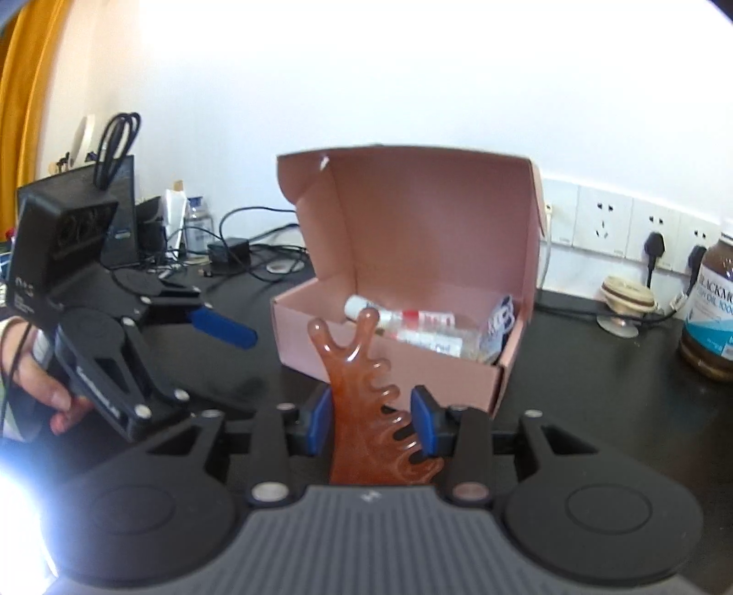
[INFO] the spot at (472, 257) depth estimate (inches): 10
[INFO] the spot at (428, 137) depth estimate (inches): 18
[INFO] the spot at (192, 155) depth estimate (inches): 27
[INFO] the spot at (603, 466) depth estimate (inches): 2
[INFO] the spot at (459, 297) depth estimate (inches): 11
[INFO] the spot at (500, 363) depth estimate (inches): 7
